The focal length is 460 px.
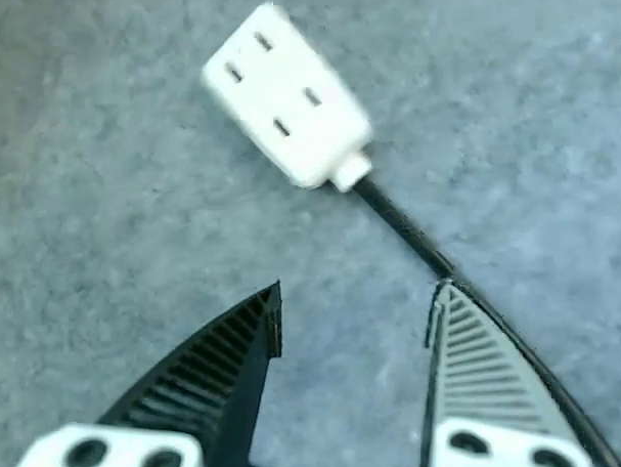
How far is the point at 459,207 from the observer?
0.464ft

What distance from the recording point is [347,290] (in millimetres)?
152

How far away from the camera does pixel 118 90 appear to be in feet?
0.55

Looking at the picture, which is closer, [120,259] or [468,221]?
[468,221]

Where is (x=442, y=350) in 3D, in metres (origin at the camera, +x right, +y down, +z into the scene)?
(0.028, 0.025, 0.098)

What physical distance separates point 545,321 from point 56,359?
17.8 cm

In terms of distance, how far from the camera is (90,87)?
17.1 cm

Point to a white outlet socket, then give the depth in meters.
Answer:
(286,95), 0.135 meters

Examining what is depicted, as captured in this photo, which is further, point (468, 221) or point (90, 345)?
point (90, 345)

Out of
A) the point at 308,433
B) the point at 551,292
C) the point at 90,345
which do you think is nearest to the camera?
the point at 551,292

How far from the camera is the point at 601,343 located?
0.13 metres

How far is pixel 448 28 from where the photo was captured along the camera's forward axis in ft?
0.46

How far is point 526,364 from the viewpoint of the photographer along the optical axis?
0.09m

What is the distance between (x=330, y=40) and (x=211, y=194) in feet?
0.21

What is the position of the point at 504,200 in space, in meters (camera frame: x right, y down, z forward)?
(0.058, -0.010, 0.138)

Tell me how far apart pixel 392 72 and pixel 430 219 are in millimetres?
47

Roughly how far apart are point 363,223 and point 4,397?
0.550 feet

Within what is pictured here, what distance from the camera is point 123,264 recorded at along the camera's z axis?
173 mm
